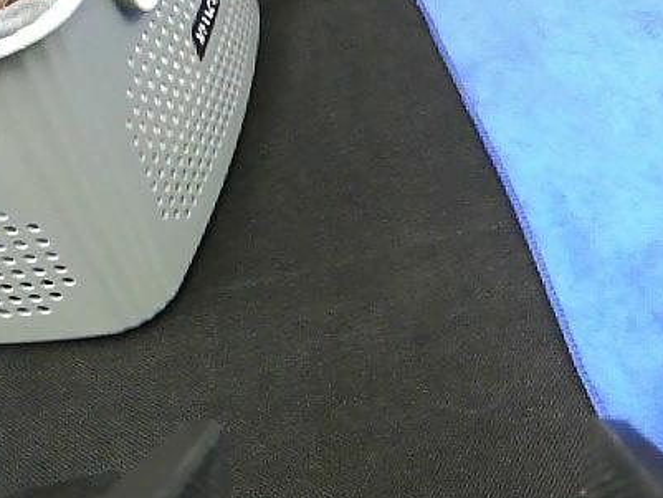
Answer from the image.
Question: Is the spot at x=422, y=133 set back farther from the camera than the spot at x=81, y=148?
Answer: yes

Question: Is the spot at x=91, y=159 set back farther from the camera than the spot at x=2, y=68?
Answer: yes

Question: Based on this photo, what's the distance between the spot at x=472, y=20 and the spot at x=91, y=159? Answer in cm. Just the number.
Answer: 34.3

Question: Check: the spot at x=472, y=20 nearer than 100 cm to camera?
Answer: yes

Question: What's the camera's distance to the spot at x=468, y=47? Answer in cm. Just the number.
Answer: 58.6

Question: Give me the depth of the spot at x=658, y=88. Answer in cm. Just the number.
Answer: 53.3

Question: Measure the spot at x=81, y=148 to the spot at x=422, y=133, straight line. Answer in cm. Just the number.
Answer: 23.9

